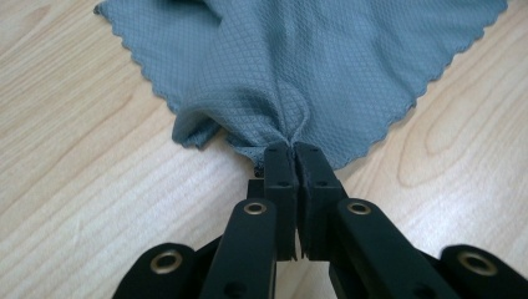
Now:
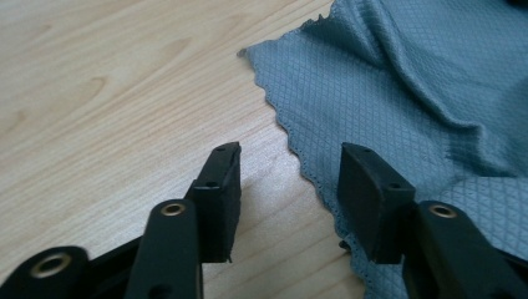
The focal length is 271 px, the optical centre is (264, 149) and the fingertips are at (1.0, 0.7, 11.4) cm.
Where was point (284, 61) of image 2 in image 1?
[135, 10]
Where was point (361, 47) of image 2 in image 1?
out of view
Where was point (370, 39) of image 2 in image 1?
out of view
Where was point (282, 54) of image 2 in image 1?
[132, 4]
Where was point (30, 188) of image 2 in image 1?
out of view
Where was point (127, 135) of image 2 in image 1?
[3, 95]
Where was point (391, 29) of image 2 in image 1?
out of view
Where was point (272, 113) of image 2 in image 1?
[128, 54]
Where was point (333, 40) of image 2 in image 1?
out of view
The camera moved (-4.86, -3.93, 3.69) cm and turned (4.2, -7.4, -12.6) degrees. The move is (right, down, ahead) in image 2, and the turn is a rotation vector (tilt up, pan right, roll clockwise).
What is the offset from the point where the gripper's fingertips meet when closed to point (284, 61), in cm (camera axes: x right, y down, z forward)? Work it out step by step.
Same point in image 1: (135, 10)
Lens distortion: small
Corrected for the turn = (135, 10) rotated by (-4.2, 7.4, 12.6) degrees = (207, 20)
Disparity in x = 207 - 284 = -77 px
Pixels from centre = 207 - 264 = -57 px
Depth = (focal length * move right - pixels from centre * move ahead) / disparity = (271 * (-4.86) - (-57) * 3.69) / (-77) = (-1317.06 - (-210.33)) / (-77) = -1106.73 / (-77) = 14.4 cm
Right of the camera = (x - centre x) * depth / focal length = (284 - 264) * 14.4 / 271 = 1.1 cm
Down from the camera = (y - centre y) * depth / focal length = (61 - 149) * 14.4 / 271 = -4.7 cm
From the fingertips = (right, down, depth) - fingertips = (1.1, -4.7, 14.4) - (1.0, 0.7, 11.4) = (0.1, -5.4, 3.0) cm
Between the fingers? no
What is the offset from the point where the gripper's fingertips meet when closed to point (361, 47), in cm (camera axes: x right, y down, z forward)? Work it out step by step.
Same point in image 1: out of view, so can't triangulate
Depth: about 13.5 cm
Right of the camera = (x - centre x) * depth / focal length = (361 - 264) * 13.5 / 271 = 4.8 cm
Down from the camera = (y - centre y) * depth / focal length = (47 - 149) * 13.5 / 271 = -5.1 cm
From the fingertips = (right, down, depth) - fingertips = (4.8, -5.1, 13.5) - (1.0, 0.7, 11.4) = (3.8, -5.8, 2.1) cm
Between the fingers? no
